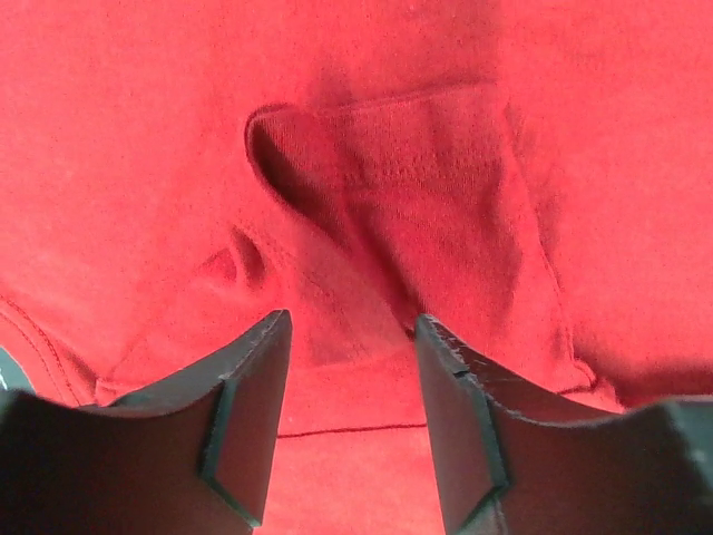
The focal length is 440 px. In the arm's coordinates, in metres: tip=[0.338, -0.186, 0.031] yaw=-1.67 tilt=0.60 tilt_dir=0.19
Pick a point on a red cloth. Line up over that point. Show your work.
Red cloth: pixel (516, 194)
Where the gripper would land: (360, 312)
Offset right in the image ≈ 0.052 m
Offset up in the image ≈ 0.045 m
Image right, in the arm's axes = (cos(yaw), sin(yaw)) = (cos(-1.67), sin(-1.67)) = (-0.099, -0.995)
Image up, in the arm's axes = (-sin(yaw), cos(yaw)) = (0.995, -0.099)
Move = offset right · image right + offset up · image up = 0.052 · (-0.099, -0.995) + 0.045 · (0.995, -0.099) = (0.040, -0.056) m
Target = tip + move = (0.338, -0.186) + (0.040, -0.056) = (0.378, -0.242) m
Length of the move = √(0.040² + (-0.056)²) = 0.069 m
Lined up already (within 0.02 m)? 0.069 ≥ 0.02, so no
